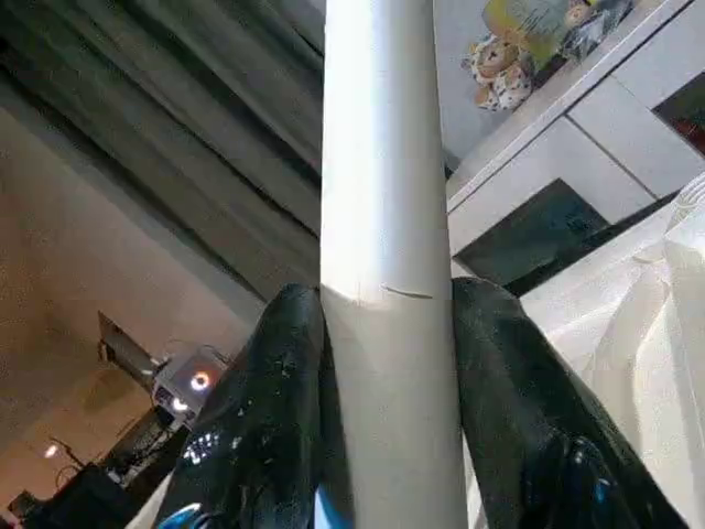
Which lies at the greater depth: the spot at x=355, y=309 or the spot at x=369, y=23?
The spot at x=369, y=23
How far into the scene is the spot at x=452, y=376, counting from the camera (centimeters)?
9.9 centimetres
Depth to the tube at pixel x=384, y=219, please. Give it in centimeters.
10.4 centimetres
Would the spot at x=435, y=311 be farther from the viewpoint than the spot at x=635, y=439?
Nope
Find the distance between the spot at x=384, y=379 and the camera. Give it in centimeters.
9.4 centimetres
Please report the distance between the lens and the spot at x=386, y=434. Give it in centimeters.
9.1 centimetres
The tube at pixel x=384, y=219 and the spot at x=635, y=439: distance (centimeters)?
28.8 centimetres
Estimate the distance that separates the spot at x=384, y=379 and the spot at x=435, y=311. Give it in centimeters.
2.0 centimetres
